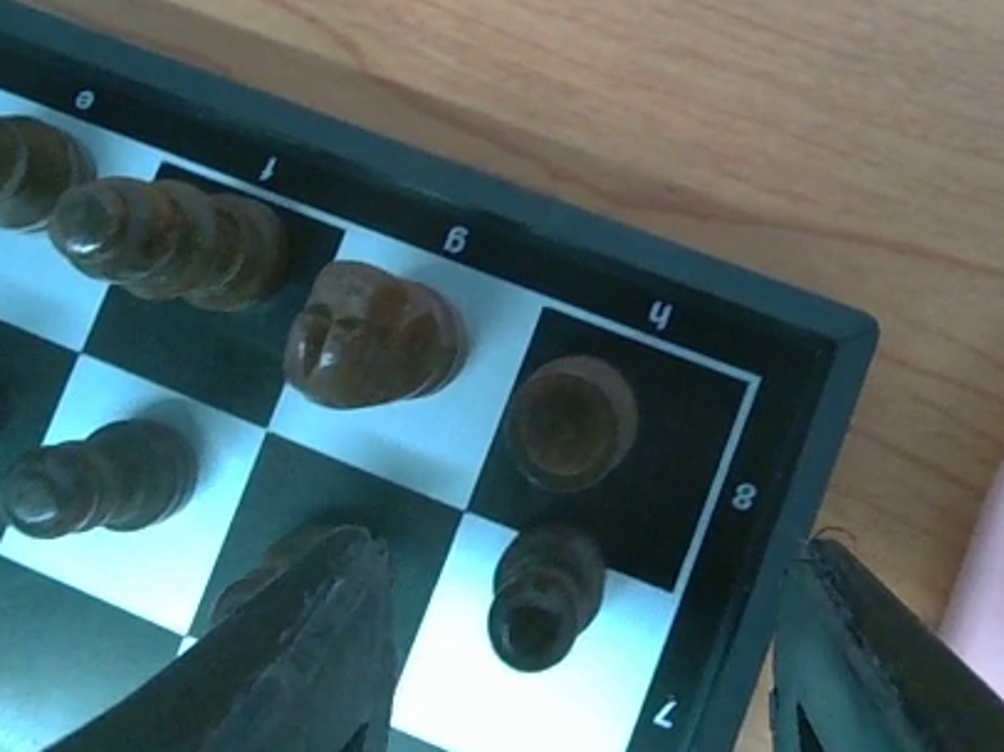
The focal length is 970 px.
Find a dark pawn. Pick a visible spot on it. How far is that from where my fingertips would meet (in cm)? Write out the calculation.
Where the fingertips would meet: at (593, 591), depth ≈ 9.5 cm
Dark pawn: at (127, 473), depth ≈ 12.8 cm
Forward = object depth − fingertip depth = 12.8 − 9.5 = 3.3 cm
Right of the fingertips ≈ -6.2 cm
Down from the fingertips ≈ -0.4 cm
Straight-line distance = √(forward² + right² + down²) = √(3.3² + (-6.2)² + (-0.4)²) = 7.0 cm
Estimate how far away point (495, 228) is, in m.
0.14
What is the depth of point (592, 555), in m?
0.13
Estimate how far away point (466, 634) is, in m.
0.14
